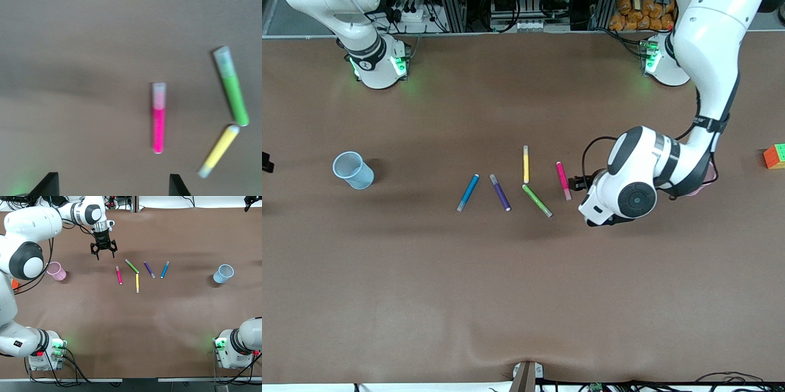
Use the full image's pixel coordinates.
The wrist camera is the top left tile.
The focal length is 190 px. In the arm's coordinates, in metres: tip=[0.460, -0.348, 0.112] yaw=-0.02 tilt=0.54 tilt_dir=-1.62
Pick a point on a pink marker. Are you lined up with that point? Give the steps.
Pink marker: pixel (158, 122)
Spot straight below the gripper: (119, 105)
Gap right in the picture: about 0.058 m
Gap up in the picture: about -0.025 m
Picture right, in the arm's axes = (cos(yaw), sin(yaw)) = (cos(-0.02), sin(-0.02)) = (1.000, -0.020)
Picture up, in the arm's axes = (-sin(yaw), cos(yaw)) = (0.020, 1.000)
Move = gap right * picture right + gap up * picture up = 0.058 * (1.000, -0.020) + (-0.025) * (0.020, 1.000) = (0.058, -0.026) m
Target = tip + move = (0.460, -0.348) + (0.058, -0.026) = (0.518, -0.374) m
Distance to move = sqrt(0.058^2 + (-0.026)^2) = 0.064 m
Lined up (within 0.02 m)? 0.064 >= 0.02, so no
